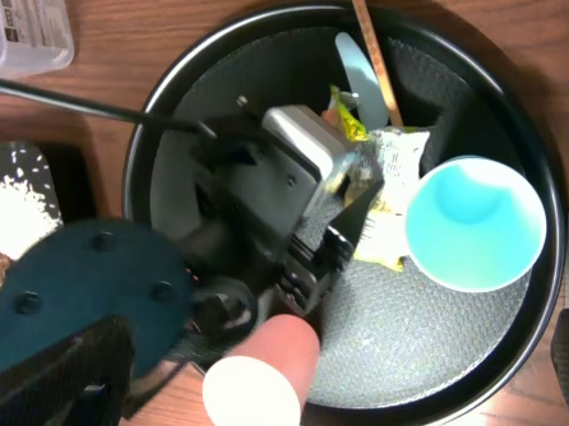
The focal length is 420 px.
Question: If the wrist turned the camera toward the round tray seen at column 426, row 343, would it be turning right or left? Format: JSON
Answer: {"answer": "right"}

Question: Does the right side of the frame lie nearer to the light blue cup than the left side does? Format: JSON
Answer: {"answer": "yes"}

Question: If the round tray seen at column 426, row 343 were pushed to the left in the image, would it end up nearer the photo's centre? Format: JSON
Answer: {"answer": "yes"}

